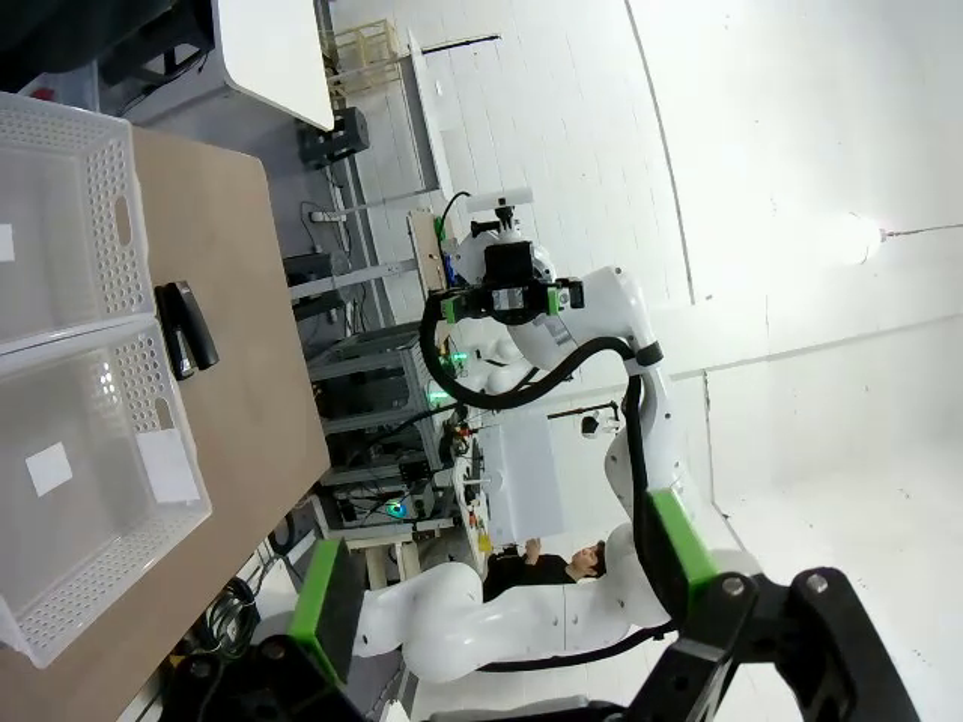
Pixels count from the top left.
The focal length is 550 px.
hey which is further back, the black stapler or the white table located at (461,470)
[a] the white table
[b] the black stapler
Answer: a
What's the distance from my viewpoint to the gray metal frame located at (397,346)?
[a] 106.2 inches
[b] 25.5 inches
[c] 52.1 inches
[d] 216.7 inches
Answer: a
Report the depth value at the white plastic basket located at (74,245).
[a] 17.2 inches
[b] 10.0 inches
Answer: a
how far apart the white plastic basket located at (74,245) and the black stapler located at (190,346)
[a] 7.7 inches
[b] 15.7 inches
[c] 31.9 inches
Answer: a
